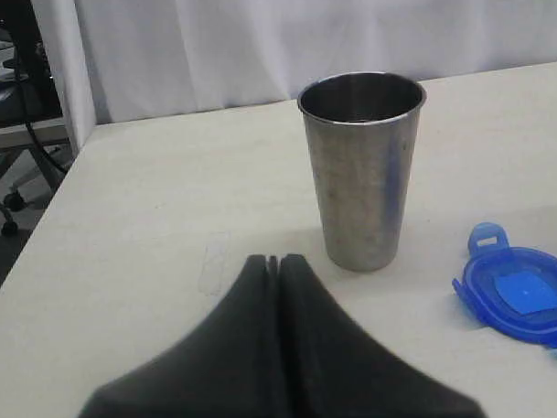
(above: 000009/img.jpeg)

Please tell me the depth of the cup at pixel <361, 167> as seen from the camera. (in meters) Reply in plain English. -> The estimated depth of the cup at pixel <361, 167> from the camera is 0.303 m.
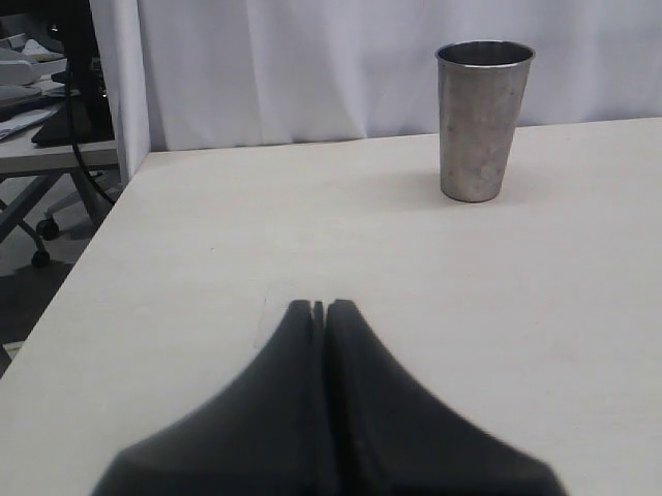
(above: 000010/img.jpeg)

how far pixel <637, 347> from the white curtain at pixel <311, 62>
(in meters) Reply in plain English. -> Pixel <637, 347> and the white curtain at pixel <311, 62> sit about 0.467 m from each other.
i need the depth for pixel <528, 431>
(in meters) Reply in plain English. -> As far as I can tell, pixel <528, 431> is 0.302 m from the camera.
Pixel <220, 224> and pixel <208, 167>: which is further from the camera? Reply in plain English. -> For pixel <220, 224> versus pixel <208, 167>, the deeper object is pixel <208, 167>.
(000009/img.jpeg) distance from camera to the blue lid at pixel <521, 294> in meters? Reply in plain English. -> The distance from the camera to the blue lid at pixel <521, 294> comes out to 0.335 m.
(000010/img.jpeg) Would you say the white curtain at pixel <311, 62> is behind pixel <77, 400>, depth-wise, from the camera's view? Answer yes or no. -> Yes.
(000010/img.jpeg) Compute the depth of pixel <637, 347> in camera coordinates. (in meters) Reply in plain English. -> Looking through the camera, pixel <637, 347> is about 0.350 m away.
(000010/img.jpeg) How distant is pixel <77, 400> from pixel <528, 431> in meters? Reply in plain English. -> A string stretched from pixel <528, 431> to pixel <77, 400> would measure 0.292 m.
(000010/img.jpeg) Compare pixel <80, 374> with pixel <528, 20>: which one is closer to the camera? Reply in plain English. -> Comparing how far pixel <80, 374> and pixel <528, 20> are from the camera, the nearer is pixel <80, 374>.
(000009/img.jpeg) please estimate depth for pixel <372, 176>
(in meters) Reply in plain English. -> The distance from the camera to pixel <372, 176> is 0.309 m.
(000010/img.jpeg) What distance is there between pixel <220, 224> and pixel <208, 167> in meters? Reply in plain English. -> From pixel <220, 224> to pixel <208, 167> it is 0.148 m.
